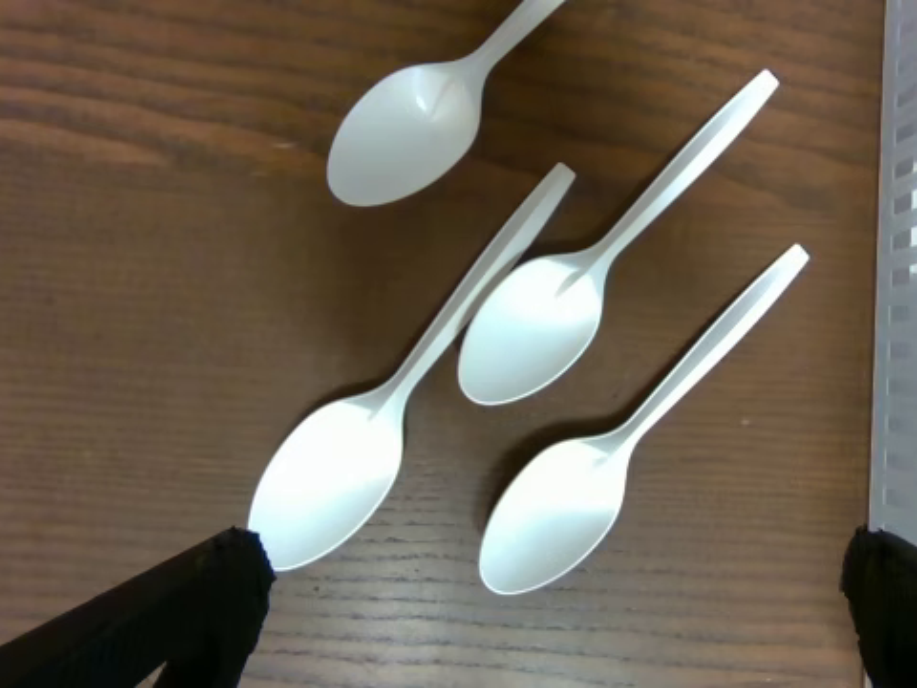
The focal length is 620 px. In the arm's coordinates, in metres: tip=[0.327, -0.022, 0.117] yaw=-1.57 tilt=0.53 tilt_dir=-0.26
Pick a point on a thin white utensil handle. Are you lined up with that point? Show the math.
Thin white utensil handle: pixel (726, 331)
Where the gripper would land: (494, 458)
Gap right in the image: about 0.086 m
Gap up in the image: about 0.046 m
Image right, in the arm's axes = (cos(yaw), sin(yaw)) = (cos(-1.57), sin(-1.57)) = (0.001, -1.000)
Image up, in the arm's axes = (-sin(yaw), cos(yaw)) = (1.000, 0.001)
Move = gap right * image right + gap up * image up = 0.086 * (0.001, -1.000) + 0.046 * (1.000, 0.001) = (0.046, -0.086) m
New position = tip + move = (0.327, -0.022) + (0.046, -0.086) = (0.373, -0.108) m
Length of the move = sqrt(0.046^2 + (-0.086)^2) = 0.098 m
Lined up (within 0.02 m)? 0.098 >= 0.02, so no
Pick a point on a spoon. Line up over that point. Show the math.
Spoon: pixel (532, 333)
Where the gripper would land: (494, 458)
Gap right in the image: about 0.012 m
Gap up in the image: about 0.043 m
Image right, in the arm's axes = (cos(yaw), sin(yaw)) = (cos(-1.57), sin(-1.57)) = (0.001, -1.000)
Image up, in the arm's axes = (-sin(yaw), cos(yaw)) = (1.000, 0.001)
Move = gap right * image right + gap up * image up = 0.012 * (0.001, -1.000) + 0.043 * (1.000, 0.001) = (0.043, -0.012) m
New position = tip + move = (0.327, -0.022) + (0.043, -0.012) = (0.370, -0.034) m
Length of the move = sqrt(0.043^2 + (-0.012)^2) = 0.045 m
Lined up already (within 0.02 m)? 0.045 >= 0.02, so no
